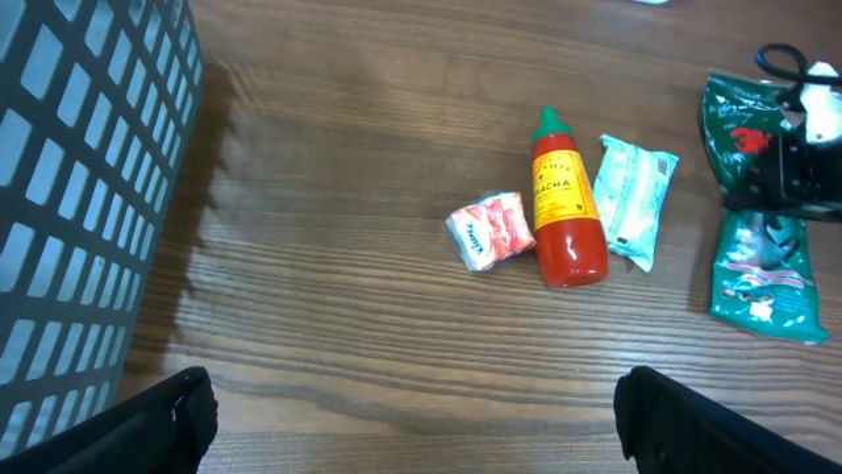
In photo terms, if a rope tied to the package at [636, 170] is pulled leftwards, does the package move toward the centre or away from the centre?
toward the centre
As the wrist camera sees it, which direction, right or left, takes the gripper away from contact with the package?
left
